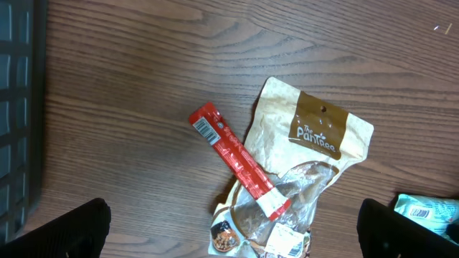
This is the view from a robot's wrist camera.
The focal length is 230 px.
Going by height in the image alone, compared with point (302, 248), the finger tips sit higher.
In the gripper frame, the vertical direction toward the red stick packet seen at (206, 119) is down.
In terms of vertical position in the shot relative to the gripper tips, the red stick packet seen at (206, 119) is further up.
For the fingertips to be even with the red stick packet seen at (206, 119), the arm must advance 177 mm.
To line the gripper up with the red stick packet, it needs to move 28 mm to the left.
